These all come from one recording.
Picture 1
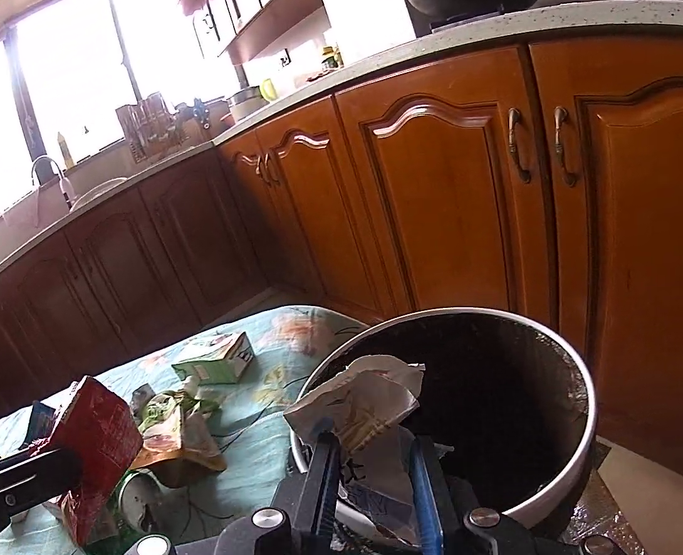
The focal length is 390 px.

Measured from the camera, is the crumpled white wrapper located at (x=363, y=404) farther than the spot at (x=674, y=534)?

Nope

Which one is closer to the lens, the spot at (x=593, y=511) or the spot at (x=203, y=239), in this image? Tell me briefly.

The spot at (x=593, y=511).

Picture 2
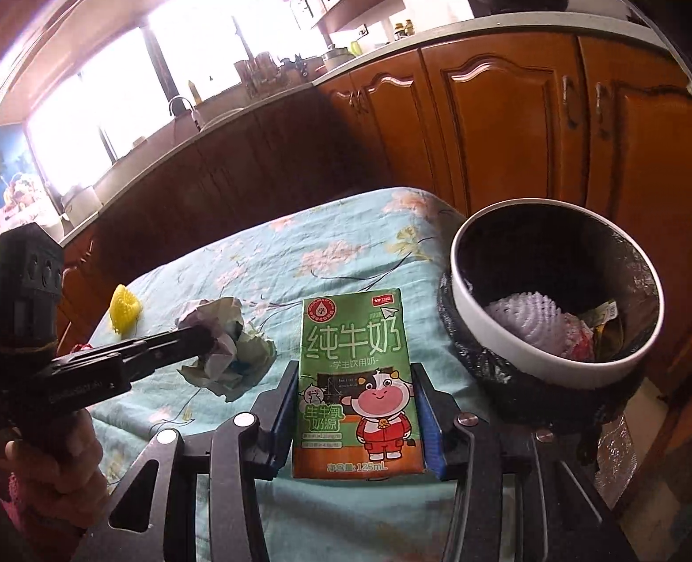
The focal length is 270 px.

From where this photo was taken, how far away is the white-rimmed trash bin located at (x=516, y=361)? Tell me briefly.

It's about 0.13 metres away.

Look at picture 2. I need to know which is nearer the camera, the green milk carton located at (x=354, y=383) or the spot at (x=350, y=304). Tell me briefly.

Going with the green milk carton located at (x=354, y=383).

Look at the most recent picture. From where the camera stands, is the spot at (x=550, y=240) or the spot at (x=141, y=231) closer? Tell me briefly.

Looks like the spot at (x=550, y=240).

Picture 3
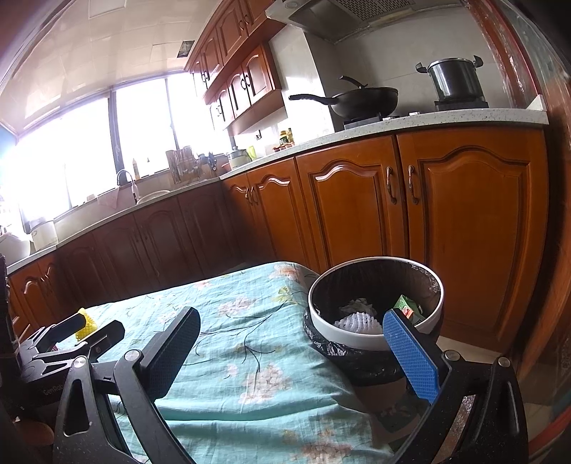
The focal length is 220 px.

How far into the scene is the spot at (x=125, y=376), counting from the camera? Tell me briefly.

Looks like 0.05 metres.

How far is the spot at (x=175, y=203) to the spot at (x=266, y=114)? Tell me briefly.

1.05 metres

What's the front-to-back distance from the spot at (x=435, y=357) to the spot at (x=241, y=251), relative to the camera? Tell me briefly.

About 1.62 metres.

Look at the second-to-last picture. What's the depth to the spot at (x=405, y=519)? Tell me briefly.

0.10 metres, roughly.

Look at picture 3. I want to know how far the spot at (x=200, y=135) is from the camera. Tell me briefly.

1.96 metres.

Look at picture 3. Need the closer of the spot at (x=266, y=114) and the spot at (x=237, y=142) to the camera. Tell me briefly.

The spot at (x=266, y=114), it seems.

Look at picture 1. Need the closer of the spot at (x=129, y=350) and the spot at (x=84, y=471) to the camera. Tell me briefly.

Pretty sure it's the spot at (x=84, y=471).

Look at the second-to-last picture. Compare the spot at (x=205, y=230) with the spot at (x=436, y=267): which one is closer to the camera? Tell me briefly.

The spot at (x=436, y=267), it seems.

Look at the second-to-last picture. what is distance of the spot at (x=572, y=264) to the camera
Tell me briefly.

0.23 metres or so.

